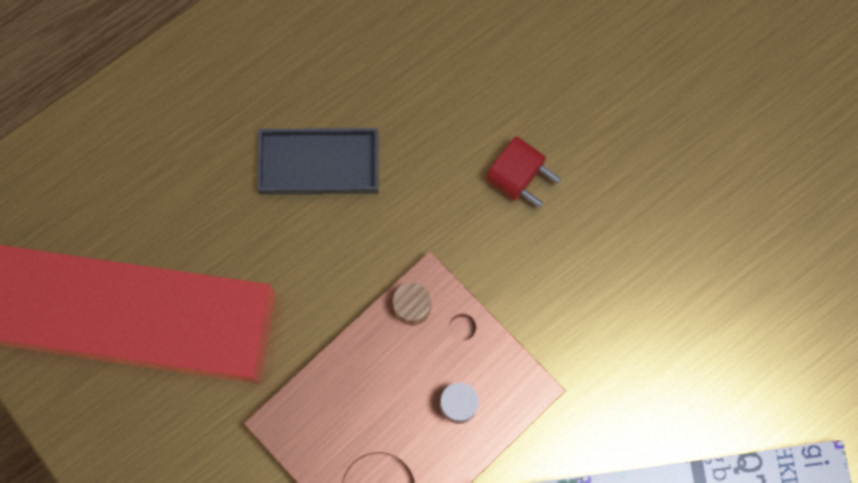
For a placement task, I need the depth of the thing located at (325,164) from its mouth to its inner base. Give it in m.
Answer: 0.008
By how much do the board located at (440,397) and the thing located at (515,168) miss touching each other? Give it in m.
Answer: 0.058
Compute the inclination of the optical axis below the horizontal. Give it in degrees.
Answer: 77
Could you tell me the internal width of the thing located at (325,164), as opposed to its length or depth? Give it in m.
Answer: 0.036
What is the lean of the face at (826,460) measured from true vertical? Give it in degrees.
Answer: 90
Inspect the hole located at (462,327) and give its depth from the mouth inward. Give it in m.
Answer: 0.012
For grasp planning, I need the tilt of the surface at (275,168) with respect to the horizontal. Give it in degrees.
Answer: 0
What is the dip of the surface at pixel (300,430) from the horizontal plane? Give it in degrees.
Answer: 0
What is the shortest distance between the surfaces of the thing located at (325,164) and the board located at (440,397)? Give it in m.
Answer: 0.051
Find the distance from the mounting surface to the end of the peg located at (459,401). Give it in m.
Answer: 0.026
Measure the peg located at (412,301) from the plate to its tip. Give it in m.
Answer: 0.020
